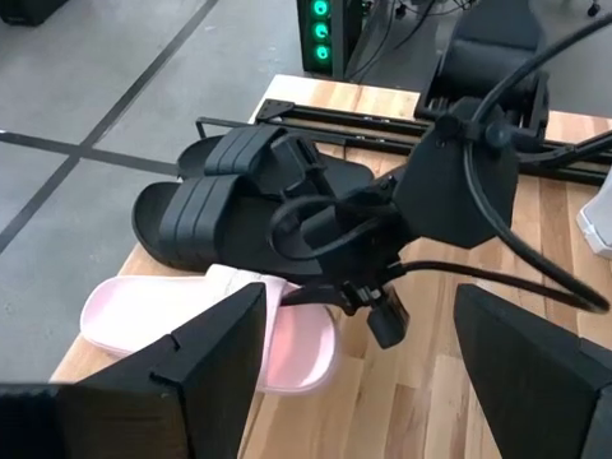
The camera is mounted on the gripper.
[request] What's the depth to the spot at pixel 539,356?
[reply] 0.2 ft
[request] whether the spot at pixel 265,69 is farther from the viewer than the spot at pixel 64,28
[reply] Nope
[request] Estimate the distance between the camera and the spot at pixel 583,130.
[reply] 2.4 ft
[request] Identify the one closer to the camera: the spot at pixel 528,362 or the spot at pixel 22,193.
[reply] The spot at pixel 528,362
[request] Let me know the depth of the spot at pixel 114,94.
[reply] 8.0 ft
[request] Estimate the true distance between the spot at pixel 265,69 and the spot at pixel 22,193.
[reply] 4.7 ft
